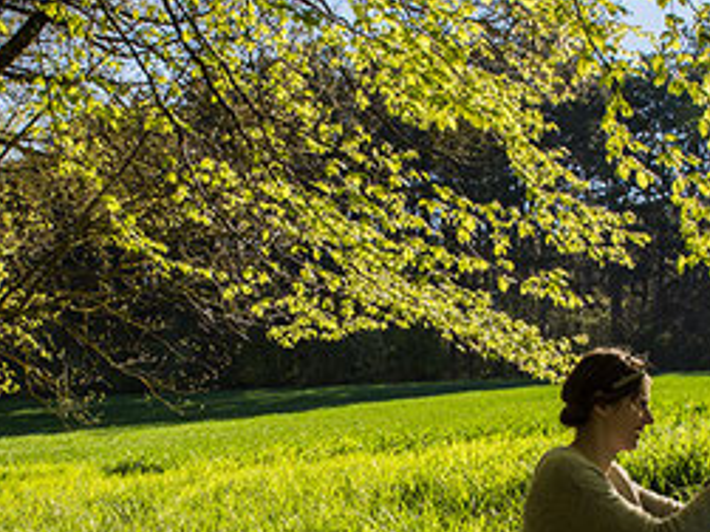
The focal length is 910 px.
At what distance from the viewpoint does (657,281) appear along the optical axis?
5614 cm

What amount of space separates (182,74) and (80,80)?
0.97 meters

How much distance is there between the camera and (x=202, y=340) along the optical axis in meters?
8.08

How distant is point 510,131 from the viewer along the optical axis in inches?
233

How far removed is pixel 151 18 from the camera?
5702mm

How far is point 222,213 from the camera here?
767cm

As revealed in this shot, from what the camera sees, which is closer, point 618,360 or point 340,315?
point 618,360

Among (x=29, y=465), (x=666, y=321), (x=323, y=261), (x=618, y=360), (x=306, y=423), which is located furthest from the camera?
(x=666, y=321)

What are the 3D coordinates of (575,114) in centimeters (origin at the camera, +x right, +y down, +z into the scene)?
(1211, -818, 4921)

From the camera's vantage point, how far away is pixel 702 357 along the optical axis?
49.7 meters

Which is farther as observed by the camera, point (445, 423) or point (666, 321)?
point (666, 321)

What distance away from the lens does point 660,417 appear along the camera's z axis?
13.1 m

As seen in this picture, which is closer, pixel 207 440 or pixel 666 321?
pixel 207 440

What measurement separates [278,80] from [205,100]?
88cm

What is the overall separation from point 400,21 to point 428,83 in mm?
541

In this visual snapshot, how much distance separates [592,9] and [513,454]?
6.09 m

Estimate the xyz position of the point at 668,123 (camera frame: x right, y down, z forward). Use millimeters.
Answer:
(19198, -8639, 54560)

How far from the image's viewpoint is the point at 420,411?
23.7 meters

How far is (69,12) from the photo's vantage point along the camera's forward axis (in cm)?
632

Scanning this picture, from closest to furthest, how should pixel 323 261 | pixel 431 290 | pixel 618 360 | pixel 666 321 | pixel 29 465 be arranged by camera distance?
1. pixel 618 360
2. pixel 431 290
3. pixel 323 261
4. pixel 29 465
5. pixel 666 321

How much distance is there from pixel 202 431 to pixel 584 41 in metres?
21.7

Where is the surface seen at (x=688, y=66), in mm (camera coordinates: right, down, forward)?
(1649, -976, 4416)

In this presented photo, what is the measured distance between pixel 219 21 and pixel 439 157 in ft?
6.56
